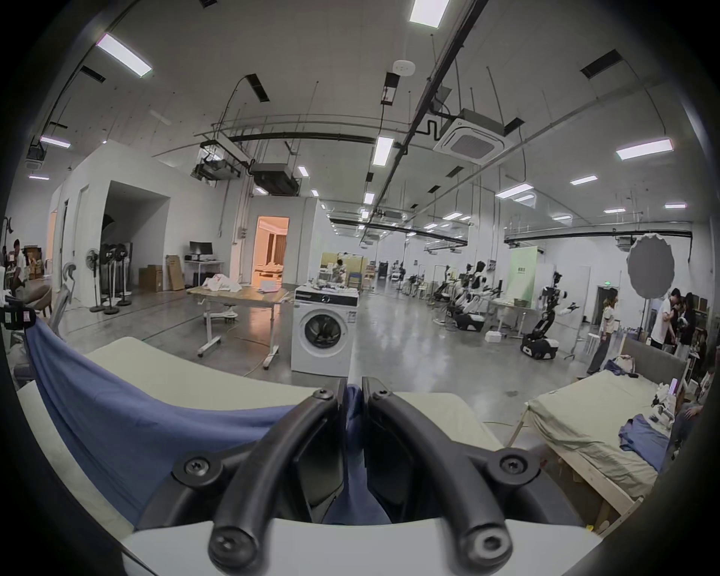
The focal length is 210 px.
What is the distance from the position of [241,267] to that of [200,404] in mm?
6957

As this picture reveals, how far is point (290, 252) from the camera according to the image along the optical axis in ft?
21.771

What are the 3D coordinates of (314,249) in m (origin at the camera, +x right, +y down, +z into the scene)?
(-1.535, -1.300, 6.929)

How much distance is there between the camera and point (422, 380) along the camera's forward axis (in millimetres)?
2138

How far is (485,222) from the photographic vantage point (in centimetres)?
601.7

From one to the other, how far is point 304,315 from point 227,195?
607.1 cm

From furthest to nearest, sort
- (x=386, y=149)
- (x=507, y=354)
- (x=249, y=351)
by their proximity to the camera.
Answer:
1. (x=386, y=149)
2. (x=507, y=354)
3. (x=249, y=351)

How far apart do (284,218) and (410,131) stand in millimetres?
4940

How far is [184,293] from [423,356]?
211.98 inches

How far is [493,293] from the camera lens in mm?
4211

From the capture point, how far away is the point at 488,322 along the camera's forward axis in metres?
5.374

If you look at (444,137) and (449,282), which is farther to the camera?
(449,282)

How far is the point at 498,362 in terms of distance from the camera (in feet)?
8.762

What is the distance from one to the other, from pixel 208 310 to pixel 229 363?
63.0cm

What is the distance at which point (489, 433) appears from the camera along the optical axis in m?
0.622

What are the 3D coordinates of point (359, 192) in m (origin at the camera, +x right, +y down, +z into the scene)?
(-0.013, -4.575, 9.475)

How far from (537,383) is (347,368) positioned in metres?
2.450

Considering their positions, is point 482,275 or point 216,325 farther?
point 482,275

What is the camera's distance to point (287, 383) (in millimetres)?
1741

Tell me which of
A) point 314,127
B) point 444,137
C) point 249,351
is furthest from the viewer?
point 314,127

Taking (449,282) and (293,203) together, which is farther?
(449,282)

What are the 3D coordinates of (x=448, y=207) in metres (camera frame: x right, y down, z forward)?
(3.819, -3.491, 8.275)

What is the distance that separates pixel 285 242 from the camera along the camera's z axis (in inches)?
261.05
